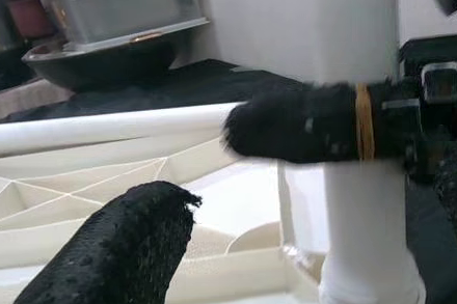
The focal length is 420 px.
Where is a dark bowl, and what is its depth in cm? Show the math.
Location: (60, 66)
Opposite edges: (33, 68), (173, 61)
Size in the image = sqrt((173 - 33)^2 + (68 - 61)^2) = 140 px
Real size ≈ 24.9 cm
Depth = focal length * real size / size in the image = 420 * 24.9 / 140 = 74.7 cm
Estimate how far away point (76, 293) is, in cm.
5.9
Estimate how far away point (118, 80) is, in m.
0.774
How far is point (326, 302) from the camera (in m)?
0.210
